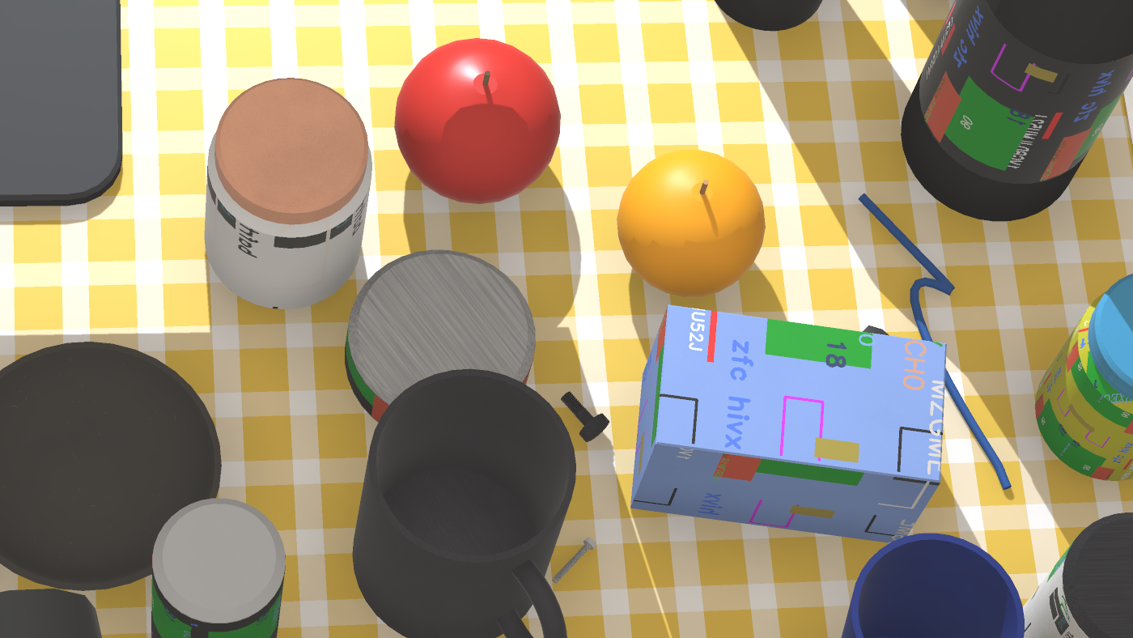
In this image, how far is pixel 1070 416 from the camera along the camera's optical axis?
142.0 cm

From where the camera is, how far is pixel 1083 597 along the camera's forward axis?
1.30 metres

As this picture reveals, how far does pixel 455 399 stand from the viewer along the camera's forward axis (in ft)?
4.40

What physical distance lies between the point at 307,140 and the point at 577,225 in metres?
0.17

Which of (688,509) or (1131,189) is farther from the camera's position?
(1131,189)

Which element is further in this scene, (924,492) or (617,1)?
(617,1)

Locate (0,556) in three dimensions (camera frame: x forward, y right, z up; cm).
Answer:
(134.5, -24.4, -10.2)

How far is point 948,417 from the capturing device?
1.46m

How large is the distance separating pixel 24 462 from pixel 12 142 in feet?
0.52

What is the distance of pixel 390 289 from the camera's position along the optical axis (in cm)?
141.3

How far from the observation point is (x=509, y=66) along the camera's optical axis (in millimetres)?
1430

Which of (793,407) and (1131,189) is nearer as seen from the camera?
(793,407)

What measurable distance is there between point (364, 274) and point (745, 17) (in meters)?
0.23

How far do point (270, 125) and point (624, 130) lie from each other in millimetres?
208

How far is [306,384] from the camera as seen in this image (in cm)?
142.7

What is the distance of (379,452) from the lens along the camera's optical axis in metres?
1.33

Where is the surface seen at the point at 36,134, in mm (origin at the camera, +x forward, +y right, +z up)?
(1451, -246, 85)

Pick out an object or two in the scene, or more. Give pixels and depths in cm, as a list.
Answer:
- box [787,417]: 136.3 cm
